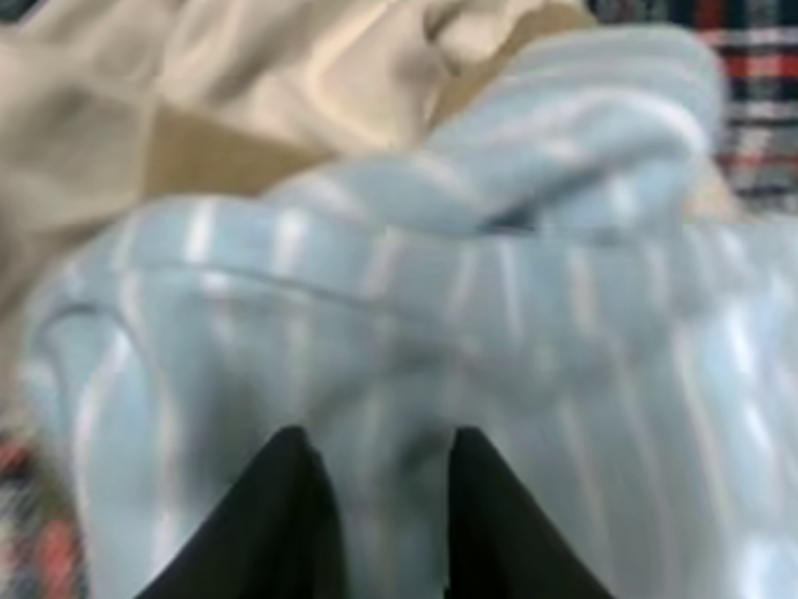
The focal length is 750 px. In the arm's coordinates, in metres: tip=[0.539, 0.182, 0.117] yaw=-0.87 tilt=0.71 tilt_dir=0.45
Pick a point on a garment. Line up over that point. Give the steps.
Garment: at (646, 429)
Going straight down, the gripper lands at: (380, 464)
Offset right in the picture ≈ 0.038 m
Offset up in the picture ≈ 0.005 m
Picture right, in the arm's axes = (cos(yaw), sin(yaw)) = (cos(-0.87), sin(-0.87)) = (0.645, -0.764)
Picture up, in the arm's axes = (-sin(yaw), cos(yaw)) = (0.764, 0.645)
Move = offset right × picture right + offset up × picture up = 0.038 × (0.645, -0.764) + 0.005 × (0.764, 0.645) = (0.028, -0.026) m
Goal = tip + move = (0.539, 0.182) + (0.028, -0.026) = (0.567, 0.156) m
Distance to move = √(0.028² + (-0.026)²) = 0.038 m
Lined up before moving (within 0.02 m)? 0.038 ≥ 0.02, so no
